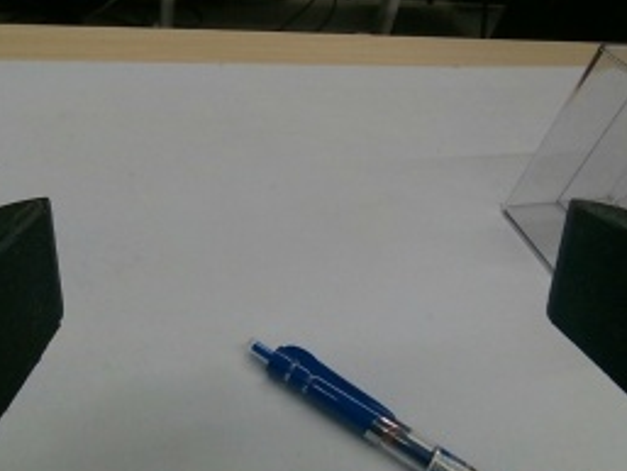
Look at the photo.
In this photo, of the surface at column 530, row 76 and the surface at column 135, row 201, the more distant one is the surface at column 530, row 76.
The camera is separated from the surface at column 547, row 106 by 43 cm.
From the viewpoint of this photo, the surface at column 289, row 54 is 44 cm away.
The scene depth at the surface at column 164, row 347 is 21 cm.
Looking at the surface at column 313, row 84 and the surface at column 208, row 140, the one further back is the surface at column 313, row 84.
A straight line from the surface at column 530, row 76 to the surface at column 208, row 140 would be 30 cm long.
